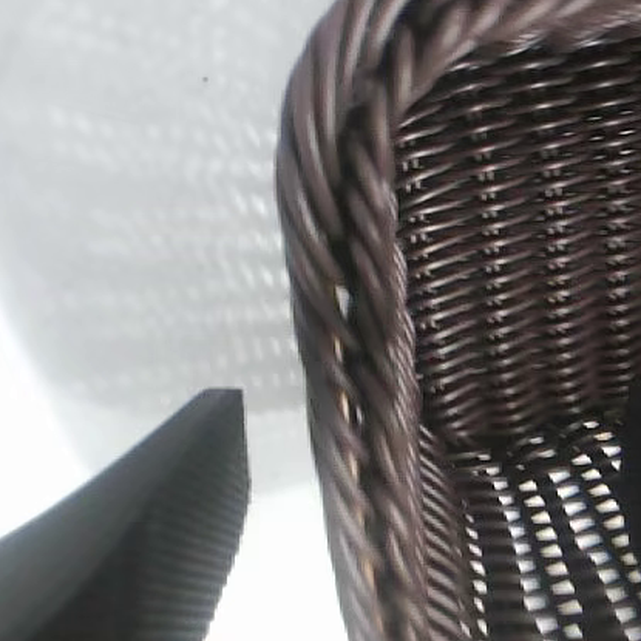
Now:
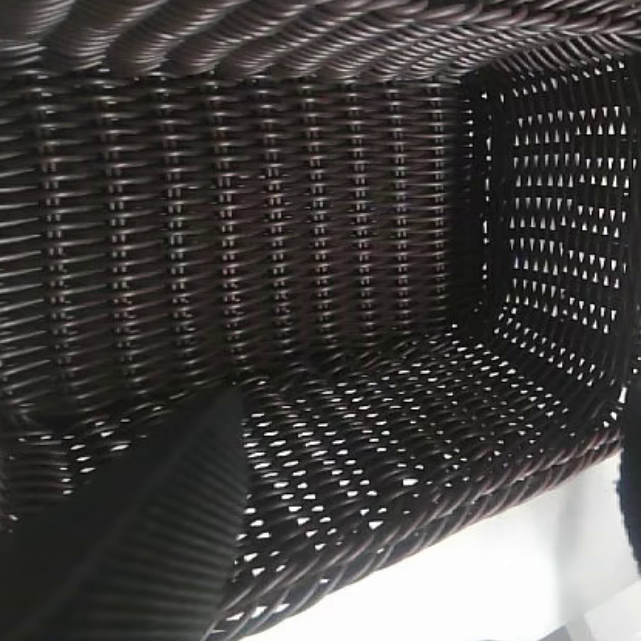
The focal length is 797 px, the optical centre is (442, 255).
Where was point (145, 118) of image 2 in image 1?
[584, 102]
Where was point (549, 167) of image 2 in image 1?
out of view
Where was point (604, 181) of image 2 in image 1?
out of view
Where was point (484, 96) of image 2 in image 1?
out of view
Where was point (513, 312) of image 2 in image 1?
out of view
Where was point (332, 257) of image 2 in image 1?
out of view
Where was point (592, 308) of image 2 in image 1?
out of view
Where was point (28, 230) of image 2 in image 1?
[464, 247]
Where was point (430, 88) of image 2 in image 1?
out of view
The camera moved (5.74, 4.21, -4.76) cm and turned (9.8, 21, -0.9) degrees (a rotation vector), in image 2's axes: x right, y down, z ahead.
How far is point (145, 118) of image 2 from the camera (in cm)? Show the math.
In image 1: (584, 102)
Lens distortion: small
Without the rotation = (584, 102) rotated by (-9.8, -21, 0.9) degrees = (289, 241)
Parallax in x = 289 - 145 = 144 px
Pixels from centre = 289 - 442 = -153 px
Depth = (focal length · move right - pixels from centre · move ahead) / parallax = (797 · 5.74 - (-153) · (-4.76)) / 144 = (4574.78 - 728.28) / 144 = 3846.5 / 144 = 26.7 cm
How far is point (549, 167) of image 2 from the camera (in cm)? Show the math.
In image 1: out of view, so can't triangulate
Depth by eye ≈ 34.4 cm
